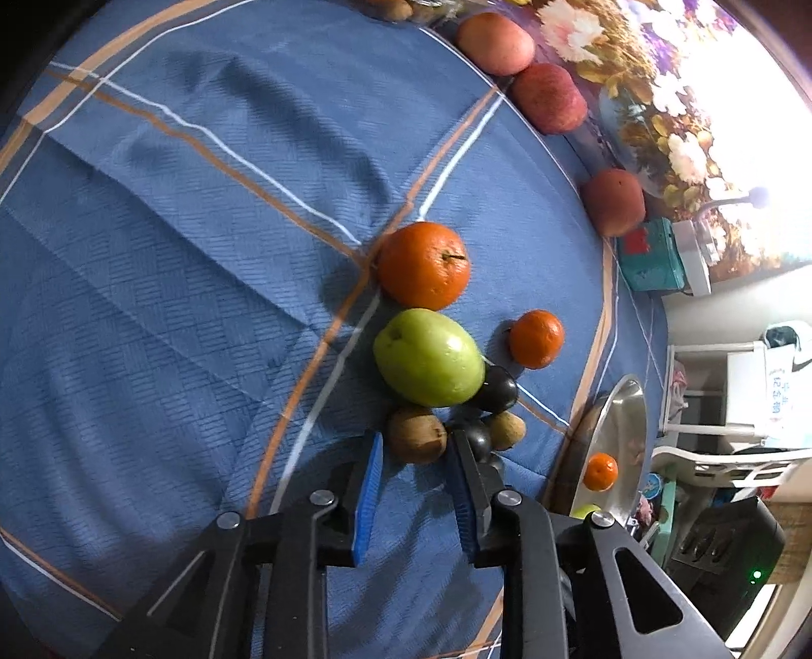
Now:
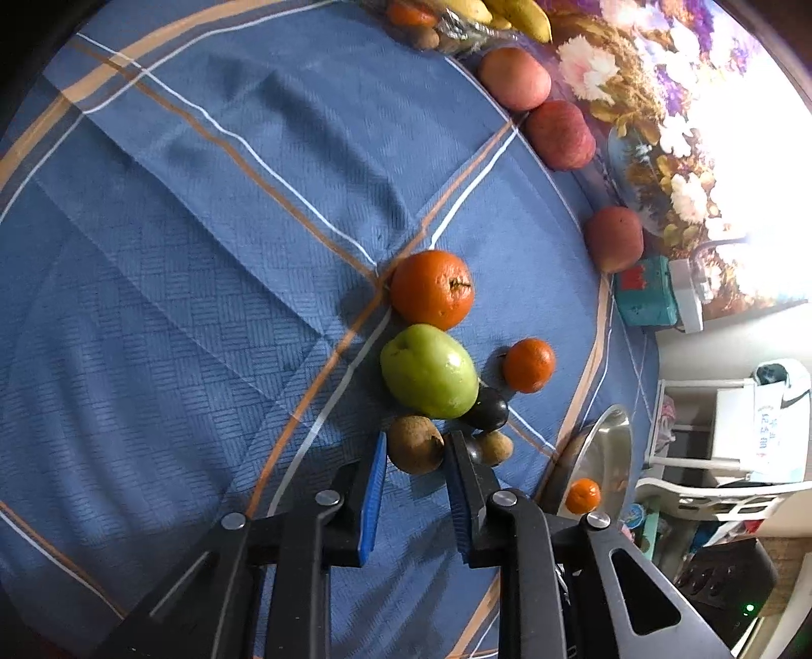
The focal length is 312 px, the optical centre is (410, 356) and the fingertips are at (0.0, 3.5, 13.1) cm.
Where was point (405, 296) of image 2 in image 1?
[394, 275]
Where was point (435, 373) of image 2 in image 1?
[435, 362]
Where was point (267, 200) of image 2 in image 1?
[236, 189]
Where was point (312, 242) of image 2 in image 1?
[288, 226]
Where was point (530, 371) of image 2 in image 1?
[538, 346]
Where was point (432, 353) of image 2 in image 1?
[430, 341]
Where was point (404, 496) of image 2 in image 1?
[410, 490]
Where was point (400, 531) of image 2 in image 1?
[406, 525]
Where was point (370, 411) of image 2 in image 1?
[365, 401]
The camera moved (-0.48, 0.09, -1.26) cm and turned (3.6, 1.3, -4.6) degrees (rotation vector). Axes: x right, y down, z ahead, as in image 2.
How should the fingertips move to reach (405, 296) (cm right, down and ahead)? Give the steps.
In image 1: (394, 275)
Lens distortion: small
With the camera's turn undone = (394, 275) rotated by (-3.6, -1.3, 4.6) degrees = (393, 294)
Parallax in x = 393 - 405 = -12 px
Pixels from centre = 393 - 410 = -17 px
Depth = (focal length * move right - pixels from centre * move ahead) / parallax = (312 * (-0.48) - (-17) * (-1.26)) / (-12) = (-149.76 - 21.42) / (-12) = -171.18 / (-12) = 14.3 cm
Right of the camera = (x - centre x) * depth / focal length = (405 - 410) * 14.3 / 312 = -0.2 cm
Down from the camera = (y - centre y) * depth / focal length = (296 - 356) * 14.3 / 312 = -2.8 cm
Offset = (right, down, depth) - fingertips = (-0.2, -2.8, 14.3) - (0.0, 3.5, 13.1) = (-0.2, -6.3, 1.2) cm
Between the fingers? no
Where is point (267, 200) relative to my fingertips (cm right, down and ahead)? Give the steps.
In image 1: (236, 189)
Lens distortion: too large to triangulate
Depth by eye ~ 11.3 cm
Right of the camera ~ -6.2 cm
Down from the camera ~ -6.8 cm
Offset = (right, down, depth) - fingertips = (-6.2, -6.8, 11.3) - (0.0, 3.5, 13.1) = (-6.2, -10.3, -1.8) cm
Between the fingers? no
